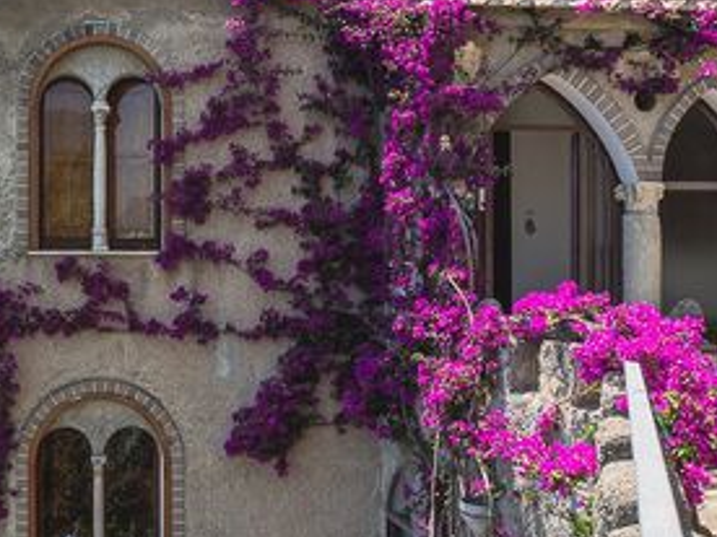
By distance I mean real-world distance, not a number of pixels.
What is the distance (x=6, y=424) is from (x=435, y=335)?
16.7ft

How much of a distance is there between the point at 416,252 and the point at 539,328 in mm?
2949

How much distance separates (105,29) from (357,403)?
5406mm

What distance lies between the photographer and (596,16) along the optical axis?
1288cm

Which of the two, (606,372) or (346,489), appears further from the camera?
(346,489)

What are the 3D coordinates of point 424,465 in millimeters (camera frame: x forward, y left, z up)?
(10580, -678, -2133)

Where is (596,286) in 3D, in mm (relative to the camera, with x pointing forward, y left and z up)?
(15733, -3659, -280)

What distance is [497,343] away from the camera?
870 cm

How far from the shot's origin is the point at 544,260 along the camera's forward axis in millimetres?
16246

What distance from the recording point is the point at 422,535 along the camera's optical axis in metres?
10.8

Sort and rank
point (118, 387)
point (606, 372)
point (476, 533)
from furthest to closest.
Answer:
point (118, 387)
point (476, 533)
point (606, 372)

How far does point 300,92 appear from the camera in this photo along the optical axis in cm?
1176

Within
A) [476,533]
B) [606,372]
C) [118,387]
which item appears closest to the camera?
[606,372]

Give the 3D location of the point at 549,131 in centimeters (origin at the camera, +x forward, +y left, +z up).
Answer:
(1609, -302, 224)

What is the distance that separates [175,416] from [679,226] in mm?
9584

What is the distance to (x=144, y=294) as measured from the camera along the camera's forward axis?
37.1ft

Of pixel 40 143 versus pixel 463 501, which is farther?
pixel 40 143

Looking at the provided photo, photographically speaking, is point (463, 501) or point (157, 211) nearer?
point (463, 501)

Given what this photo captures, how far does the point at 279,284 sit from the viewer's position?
11619mm

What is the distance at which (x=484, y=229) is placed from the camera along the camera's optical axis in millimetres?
11946

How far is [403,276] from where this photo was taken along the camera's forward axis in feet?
36.6

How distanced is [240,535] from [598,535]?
7226 millimetres

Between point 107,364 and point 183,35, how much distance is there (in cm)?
412
